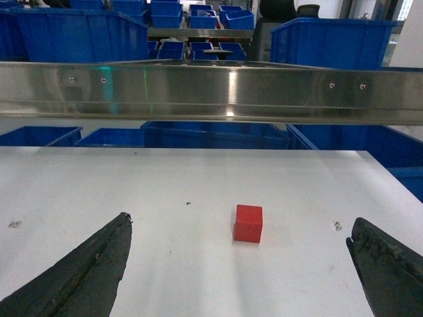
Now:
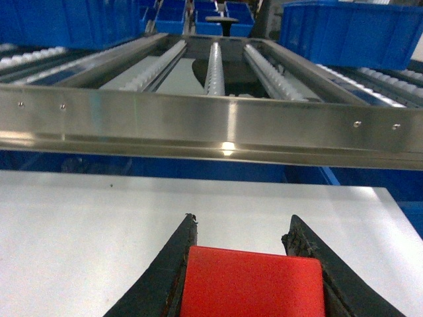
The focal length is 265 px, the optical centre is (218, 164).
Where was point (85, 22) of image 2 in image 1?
[106, 44]
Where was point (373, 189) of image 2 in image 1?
[356, 151]
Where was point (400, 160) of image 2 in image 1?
[372, 117]
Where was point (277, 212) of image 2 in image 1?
[277, 166]
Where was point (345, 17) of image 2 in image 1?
[322, 30]
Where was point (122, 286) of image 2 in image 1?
[152, 211]
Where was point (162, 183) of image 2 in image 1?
[178, 151]
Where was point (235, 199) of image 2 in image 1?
[240, 159]
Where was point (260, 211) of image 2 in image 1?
[262, 166]
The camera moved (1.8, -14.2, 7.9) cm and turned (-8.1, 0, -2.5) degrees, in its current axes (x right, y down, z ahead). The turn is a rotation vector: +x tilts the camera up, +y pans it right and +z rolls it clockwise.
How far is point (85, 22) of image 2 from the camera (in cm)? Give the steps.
Same point in image 1: (106, 44)
Lens distortion: small
Corrected for the turn = (106, 44) rotated by (8.1, 0, 2.5) degrees = (104, -10)
Parallax in y = -10 - 22 = -32 px
Pixels from centre = -10 - 164 = -174 px
Depth = (focal length · move down - pixels from centre · move ahead) / parallax = (265 · (-14.2) - (-174) · 7.9) / (-32) = (-3763 - (-1374.6)) / (-32) = -2388.4 / (-32) = 74.6 cm
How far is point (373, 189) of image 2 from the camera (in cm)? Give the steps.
Same point in image 1: (356, 151)
Lens distortion: small
Corrected for the turn = (356, 151) rotated by (8.1, 0, 2.5) degrees = (359, 119)
Parallax in y = 119 - 189 = -70 px
Pixels from centre = 119 - 164 = -45 px
Depth = (focal length · move down - pixels from centre · move ahead) / parallax = (265 · (-14.2) - (-45) · 7.9) / (-70) = (-3763 - (-355.5)) / (-70) = -3407.5 / (-70) = 48.7 cm
